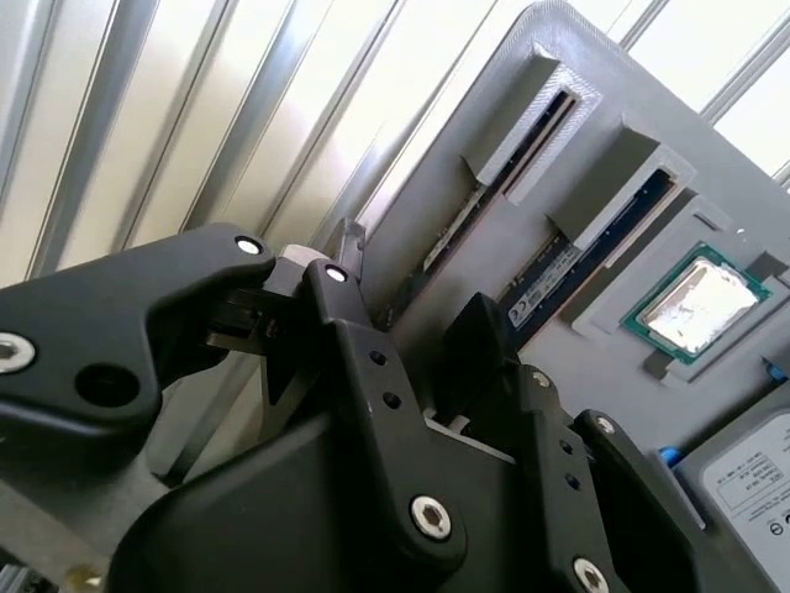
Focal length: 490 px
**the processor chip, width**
3.7 centimeters

